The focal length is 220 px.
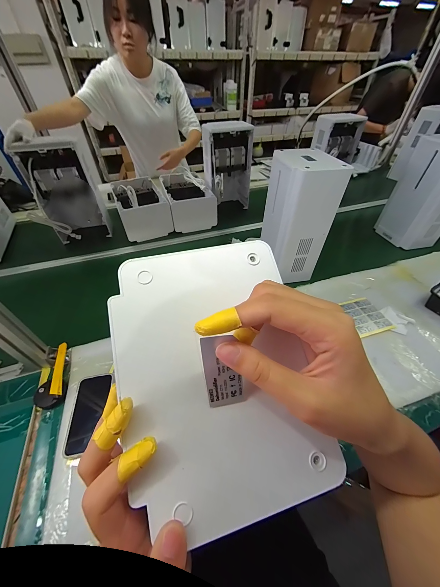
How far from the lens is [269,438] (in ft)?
0.519

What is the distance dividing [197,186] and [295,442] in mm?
1060

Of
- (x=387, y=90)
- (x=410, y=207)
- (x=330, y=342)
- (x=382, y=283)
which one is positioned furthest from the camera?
(x=387, y=90)

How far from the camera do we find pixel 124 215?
840mm

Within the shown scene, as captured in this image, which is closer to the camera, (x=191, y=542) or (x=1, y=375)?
(x=191, y=542)

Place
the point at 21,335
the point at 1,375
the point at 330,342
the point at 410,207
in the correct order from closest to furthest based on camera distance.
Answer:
1. the point at 330,342
2. the point at 21,335
3. the point at 1,375
4. the point at 410,207

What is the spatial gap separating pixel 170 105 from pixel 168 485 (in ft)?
4.862

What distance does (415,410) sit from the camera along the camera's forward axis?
18.82 inches

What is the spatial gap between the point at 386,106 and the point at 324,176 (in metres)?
1.864

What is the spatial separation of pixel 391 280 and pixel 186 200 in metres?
0.807

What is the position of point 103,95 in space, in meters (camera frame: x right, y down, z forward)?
(-0.540, -0.916, 1.012)

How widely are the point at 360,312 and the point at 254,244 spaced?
591 mm

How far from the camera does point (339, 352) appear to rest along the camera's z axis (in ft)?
0.385

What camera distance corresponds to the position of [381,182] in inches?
60.58

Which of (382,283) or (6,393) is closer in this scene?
(6,393)

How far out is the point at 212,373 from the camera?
14.2cm

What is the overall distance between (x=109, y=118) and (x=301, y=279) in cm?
124.3

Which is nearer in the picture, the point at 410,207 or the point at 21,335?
the point at 21,335

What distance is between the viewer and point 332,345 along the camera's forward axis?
0.384ft

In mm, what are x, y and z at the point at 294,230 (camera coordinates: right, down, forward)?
(208, -175, 608)

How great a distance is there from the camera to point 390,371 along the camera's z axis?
0.528 metres

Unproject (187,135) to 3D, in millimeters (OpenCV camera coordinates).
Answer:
(-182, -884, 1221)

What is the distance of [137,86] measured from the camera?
1050 mm
